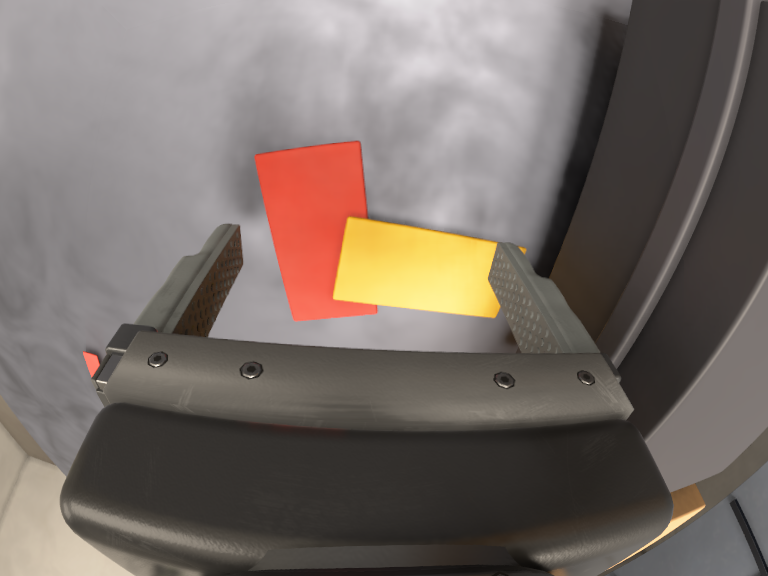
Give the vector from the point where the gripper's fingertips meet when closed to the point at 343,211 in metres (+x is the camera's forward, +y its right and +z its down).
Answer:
(0.019, -0.013, -0.021)

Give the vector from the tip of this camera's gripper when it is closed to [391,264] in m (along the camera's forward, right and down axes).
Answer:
(0.035, 0.010, 0.003)

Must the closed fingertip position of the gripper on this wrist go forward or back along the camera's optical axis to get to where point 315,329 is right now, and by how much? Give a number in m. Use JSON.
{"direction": "forward", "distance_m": 0.064}

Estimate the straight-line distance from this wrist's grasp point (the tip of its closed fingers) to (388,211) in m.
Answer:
0.033

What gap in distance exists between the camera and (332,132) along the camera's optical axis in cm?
16.2

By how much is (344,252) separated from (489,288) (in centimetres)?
8.5

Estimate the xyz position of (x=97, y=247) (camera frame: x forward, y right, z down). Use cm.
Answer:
(18.3, -17.1, -2.4)

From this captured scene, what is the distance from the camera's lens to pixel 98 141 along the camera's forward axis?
148 mm

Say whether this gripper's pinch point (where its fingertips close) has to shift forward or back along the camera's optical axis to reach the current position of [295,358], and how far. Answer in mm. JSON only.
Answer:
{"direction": "back", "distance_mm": 89}

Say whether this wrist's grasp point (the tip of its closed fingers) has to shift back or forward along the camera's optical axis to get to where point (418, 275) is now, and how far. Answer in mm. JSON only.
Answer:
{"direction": "forward", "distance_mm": 40}

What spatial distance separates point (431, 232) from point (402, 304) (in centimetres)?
4.6

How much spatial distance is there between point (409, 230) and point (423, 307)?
0.164 ft

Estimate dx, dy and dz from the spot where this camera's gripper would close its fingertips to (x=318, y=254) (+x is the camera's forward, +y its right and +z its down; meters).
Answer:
(0.031, -0.027, -0.002)

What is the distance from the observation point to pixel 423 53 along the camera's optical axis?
0.143 metres

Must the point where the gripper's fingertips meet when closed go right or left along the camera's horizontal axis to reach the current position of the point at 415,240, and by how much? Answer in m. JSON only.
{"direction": "right", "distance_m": 0.022}

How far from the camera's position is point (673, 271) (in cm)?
10.0

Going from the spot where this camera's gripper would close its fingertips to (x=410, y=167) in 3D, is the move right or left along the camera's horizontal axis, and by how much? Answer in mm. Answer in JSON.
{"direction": "right", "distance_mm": 19}

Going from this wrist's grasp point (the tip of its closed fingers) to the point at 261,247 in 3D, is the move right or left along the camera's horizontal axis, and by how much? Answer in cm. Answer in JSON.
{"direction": "left", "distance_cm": 5.8}

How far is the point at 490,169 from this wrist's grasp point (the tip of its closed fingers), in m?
0.074

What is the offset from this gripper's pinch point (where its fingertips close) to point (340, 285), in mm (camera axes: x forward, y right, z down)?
(39, -17, 14)
